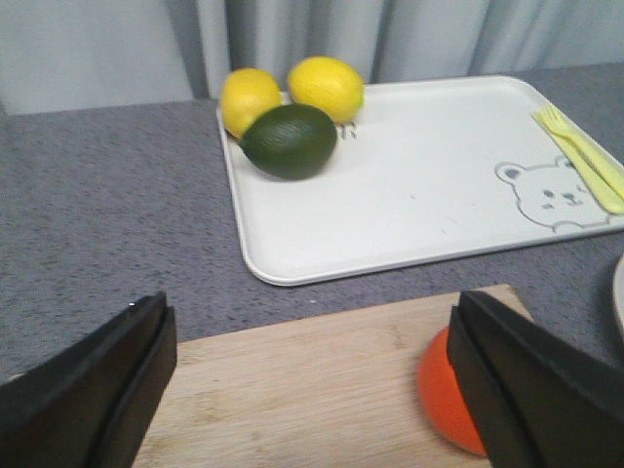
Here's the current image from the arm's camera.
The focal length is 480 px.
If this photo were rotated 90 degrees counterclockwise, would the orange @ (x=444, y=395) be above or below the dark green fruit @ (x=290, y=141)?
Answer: above
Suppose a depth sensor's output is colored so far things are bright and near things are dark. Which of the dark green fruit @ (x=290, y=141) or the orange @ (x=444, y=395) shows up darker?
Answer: the orange
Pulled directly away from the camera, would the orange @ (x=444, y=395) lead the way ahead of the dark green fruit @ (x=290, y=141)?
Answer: no
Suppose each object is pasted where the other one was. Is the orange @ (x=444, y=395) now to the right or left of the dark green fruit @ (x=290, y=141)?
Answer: left
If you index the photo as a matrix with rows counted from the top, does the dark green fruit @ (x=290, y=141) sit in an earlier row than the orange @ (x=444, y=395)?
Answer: yes
